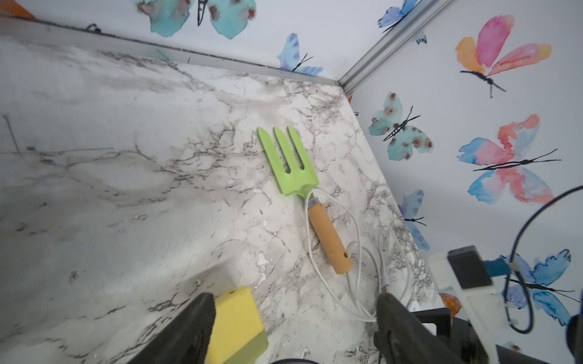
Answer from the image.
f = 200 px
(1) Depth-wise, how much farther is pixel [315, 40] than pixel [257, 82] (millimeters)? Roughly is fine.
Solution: 46 millimetres.
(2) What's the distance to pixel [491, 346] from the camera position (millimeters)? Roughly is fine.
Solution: 181 millimetres.
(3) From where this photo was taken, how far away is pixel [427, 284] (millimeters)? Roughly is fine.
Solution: 419 millimetres.
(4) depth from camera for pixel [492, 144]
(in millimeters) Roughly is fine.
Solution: 392 millimetres.
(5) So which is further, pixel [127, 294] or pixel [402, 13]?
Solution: Pixel [402, 13].
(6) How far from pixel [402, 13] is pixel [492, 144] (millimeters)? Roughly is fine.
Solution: 293 millimetres.
